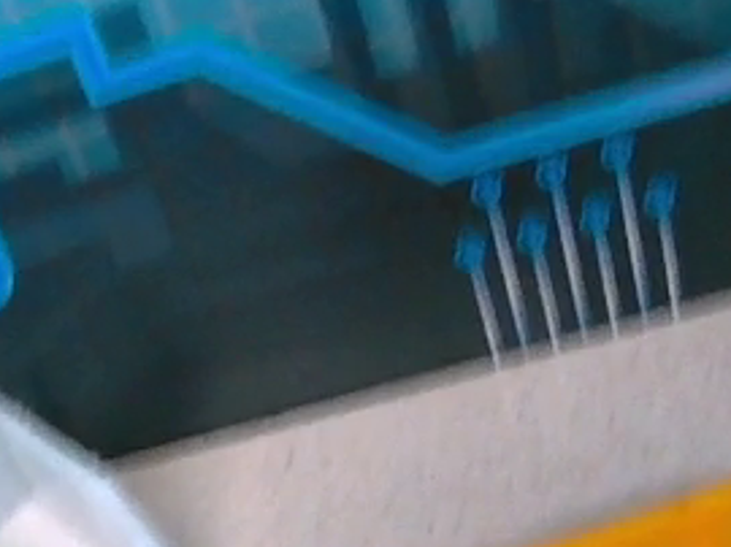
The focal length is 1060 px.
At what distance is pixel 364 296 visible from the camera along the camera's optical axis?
0.645 m

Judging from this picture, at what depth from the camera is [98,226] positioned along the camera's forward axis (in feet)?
1.963

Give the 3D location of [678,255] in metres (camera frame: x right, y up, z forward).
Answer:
(0.182, 0.011, 0.655)

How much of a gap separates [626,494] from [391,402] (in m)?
0.160

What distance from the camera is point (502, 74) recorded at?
1.899ft

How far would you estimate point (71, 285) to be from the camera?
0.617 meters

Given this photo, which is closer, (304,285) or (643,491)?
(643,491)

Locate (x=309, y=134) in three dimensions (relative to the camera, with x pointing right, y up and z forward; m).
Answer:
(-0.031, 0.077, 0.583)

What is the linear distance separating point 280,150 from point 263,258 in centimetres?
7.0

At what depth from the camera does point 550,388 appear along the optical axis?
0.656 metres

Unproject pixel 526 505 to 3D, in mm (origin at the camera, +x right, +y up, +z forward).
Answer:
(85, -124, 589)

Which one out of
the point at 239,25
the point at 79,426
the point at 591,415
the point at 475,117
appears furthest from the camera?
the point at 79,426

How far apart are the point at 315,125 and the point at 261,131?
0.030 m

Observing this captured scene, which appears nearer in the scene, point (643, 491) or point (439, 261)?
point (643, 491)

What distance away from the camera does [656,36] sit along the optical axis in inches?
22.75

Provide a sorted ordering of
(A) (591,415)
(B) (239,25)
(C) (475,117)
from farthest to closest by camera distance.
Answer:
1. (A) (591,415)
2. (C) (475,117)
3. (B) (239,25)

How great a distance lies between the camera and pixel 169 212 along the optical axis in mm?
599

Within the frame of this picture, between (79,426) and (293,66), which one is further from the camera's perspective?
(79,426)

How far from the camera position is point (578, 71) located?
58.3 centimetres

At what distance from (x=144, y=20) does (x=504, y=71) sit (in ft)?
0.634

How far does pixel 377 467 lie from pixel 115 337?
0.579 ft

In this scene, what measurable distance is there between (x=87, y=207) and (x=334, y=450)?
212 millimetres

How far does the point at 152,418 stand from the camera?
0.676 m
